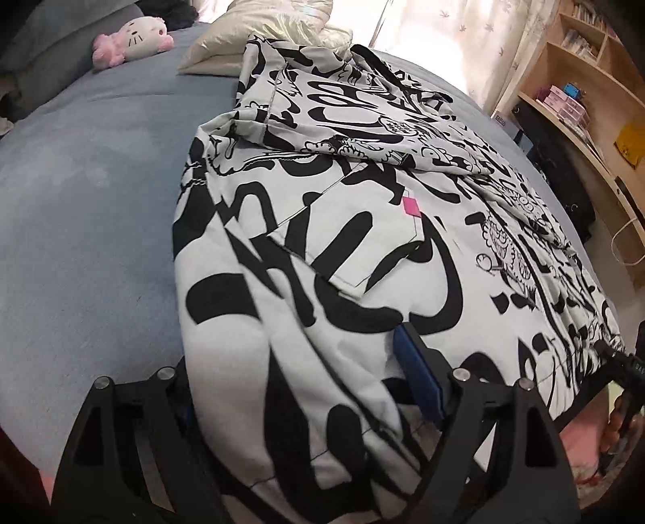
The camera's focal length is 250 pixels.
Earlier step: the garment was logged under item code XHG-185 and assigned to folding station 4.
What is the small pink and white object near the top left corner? A Hello Kitty plush toy
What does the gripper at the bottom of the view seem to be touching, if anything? The black and white patterned garment
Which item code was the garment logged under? The garment was logged under item code XHG-185.
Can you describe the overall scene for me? A white garment with bold black graphics is spread out on a blue-grey bed in a bright room. A plush toy and a pale, shiny pillow lie towards the far end, with a curtained window behind and wooden shelves on the right. Dark gripper parts show along the bottom of the view.
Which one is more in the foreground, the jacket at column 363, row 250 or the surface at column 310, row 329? surface at column 310, row 329
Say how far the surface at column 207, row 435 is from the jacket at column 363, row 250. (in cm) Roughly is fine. 13
